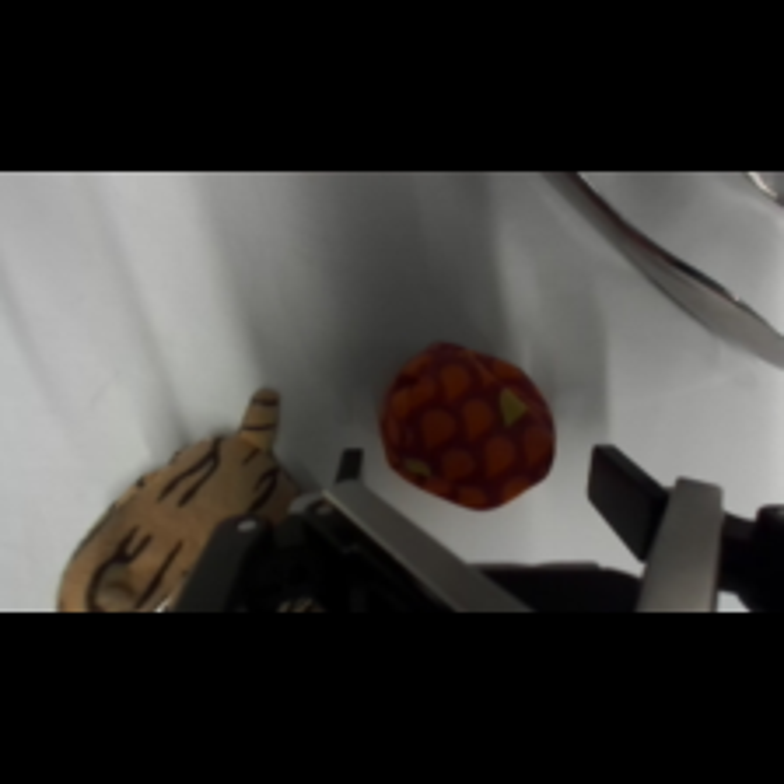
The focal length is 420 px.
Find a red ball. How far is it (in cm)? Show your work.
Pixel: (467, 425)
Opposite edges: (389, 388), (549, 467)
Size in pixels = sqrt((549 - 389)**2 + (467 - 388)**2) = 178 px
Real size ~ 6.5 cm
Depth = focal length * real size / size in pixels = 420 * 6.5 / 178 = 15.3 cm
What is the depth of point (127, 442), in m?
0.18
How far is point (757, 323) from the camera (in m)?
0.18
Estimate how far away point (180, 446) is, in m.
0.19
